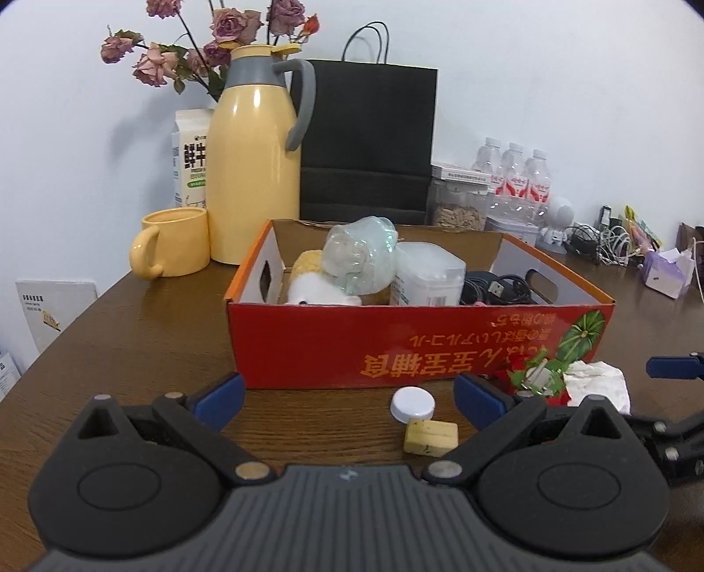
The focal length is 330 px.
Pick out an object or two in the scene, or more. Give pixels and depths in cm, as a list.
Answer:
- white bottle cap (412, 404): 20.9 cm
- milk carton (191, 159): 44.8 cm
- yellow thermos jug (255, 167): 39.1 cm
- black paper bag (369, 141): 52.4 cm
- red cardboard box (418, 339): 21.6 cm
- yellow mug (174, 248): 38.3 cm

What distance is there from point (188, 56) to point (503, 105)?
2.146ft

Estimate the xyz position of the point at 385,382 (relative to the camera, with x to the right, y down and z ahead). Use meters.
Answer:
(0.026, 0.064, 0.233)

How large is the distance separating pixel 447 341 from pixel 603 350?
23.6 cm

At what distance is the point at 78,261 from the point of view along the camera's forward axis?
0.676 m

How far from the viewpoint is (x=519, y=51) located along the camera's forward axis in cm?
53.0

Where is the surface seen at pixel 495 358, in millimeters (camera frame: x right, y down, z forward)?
(113, 50, 236)

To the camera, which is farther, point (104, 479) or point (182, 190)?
point (182, 190)

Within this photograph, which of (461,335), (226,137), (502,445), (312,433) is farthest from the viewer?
(226,137)

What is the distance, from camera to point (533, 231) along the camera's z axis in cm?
58.2

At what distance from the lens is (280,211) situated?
1.423 ft

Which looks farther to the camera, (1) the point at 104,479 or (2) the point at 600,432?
(2) the point at 600,432

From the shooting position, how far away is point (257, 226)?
424mm

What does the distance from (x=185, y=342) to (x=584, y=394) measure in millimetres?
344

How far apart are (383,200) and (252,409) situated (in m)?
0.449

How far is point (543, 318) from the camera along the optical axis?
0.733ft

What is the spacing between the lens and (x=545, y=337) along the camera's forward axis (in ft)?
0.764

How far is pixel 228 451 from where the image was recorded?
66 mm
